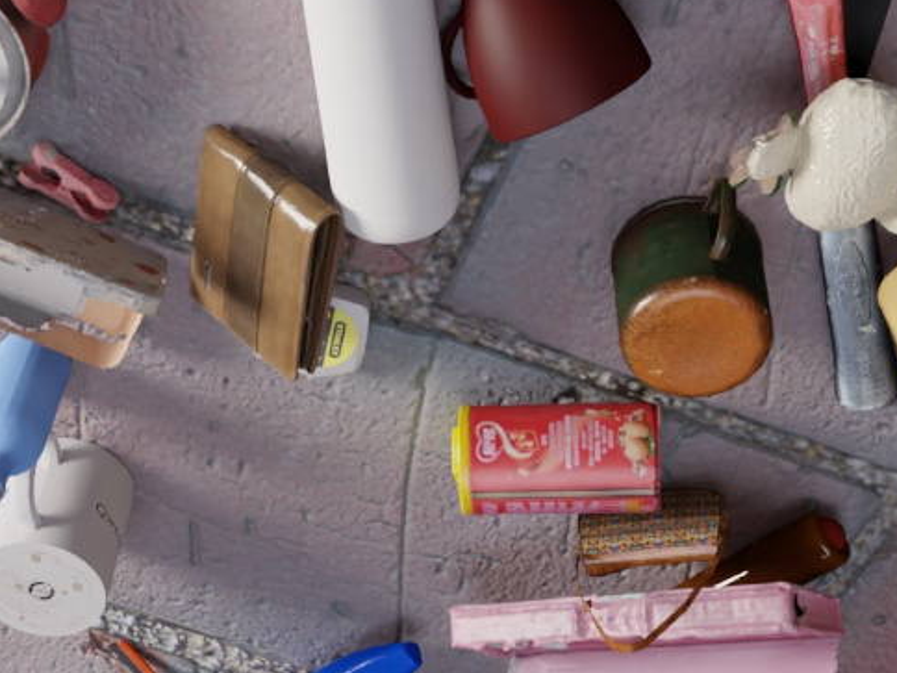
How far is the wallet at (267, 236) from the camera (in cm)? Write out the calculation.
Edge pixels: (213, 126), (310, 372)
Physical size: about 14.9 cm
Size in the image = sqrt((310 - 213)^2 + (372 - 126)^2) = 264 px
Focal length: about 1700 px
Depth = focal length * physical size / size in the image = 1700 * 14.9 / 264 = 95.9 cm
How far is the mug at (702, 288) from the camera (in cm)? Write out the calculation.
Edge pixels: (716, 180), (716, 395)
Physical size: about 11.7 cm
Size in the image = 395 - 180 = 215 px
Depth = focal length * physical size / size in the image = 1700 * 11.7 / 215 = 92.5 cm
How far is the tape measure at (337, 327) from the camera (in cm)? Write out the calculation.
Edge pixels: (277, 372), (366, 299)
Physical size: about 6.9 cm
Size in the image = sqrt((366 - 277)^2 + (372 - 299)^2) = 115 px
Depth = focal length * physical size / size in the image = 1700 * 6.9 / 115 = 102.0 cm
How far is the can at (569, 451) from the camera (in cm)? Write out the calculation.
Edge pixels: (452, 459), (659, 457)
Physical size: about 12.5 cm
Size in the image = sqrt((659 - 452)^2 + (459 - 457)^2) = 207 px
Depth = focal length * physical size / size in the image = 1700 * 12.5 / 207 = 102.7 cm
